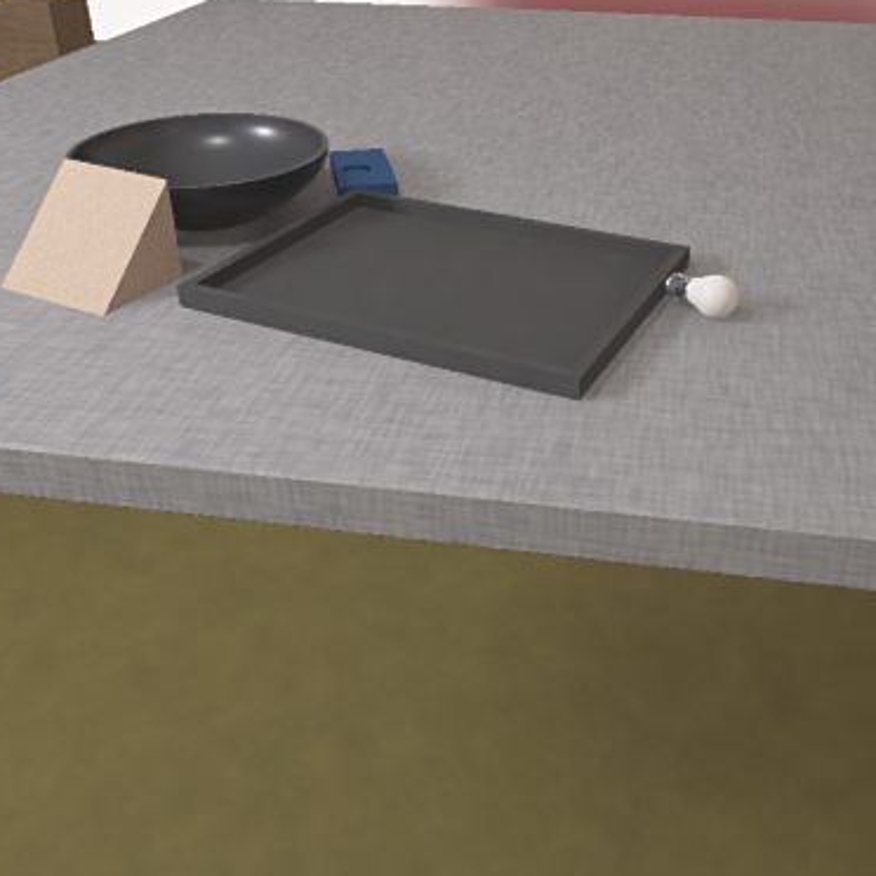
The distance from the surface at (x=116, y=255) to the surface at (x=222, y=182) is 7.7 inches.
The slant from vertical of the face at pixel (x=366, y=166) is 87 degrees.
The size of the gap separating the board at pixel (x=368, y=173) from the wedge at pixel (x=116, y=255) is 6.3 inches.
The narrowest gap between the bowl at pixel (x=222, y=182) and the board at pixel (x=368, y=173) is 0.8 inches.
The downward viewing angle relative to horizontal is 33 degrees.
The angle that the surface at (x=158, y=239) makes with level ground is 90 degrees.
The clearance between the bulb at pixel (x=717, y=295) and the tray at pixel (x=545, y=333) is 0.2 inches.
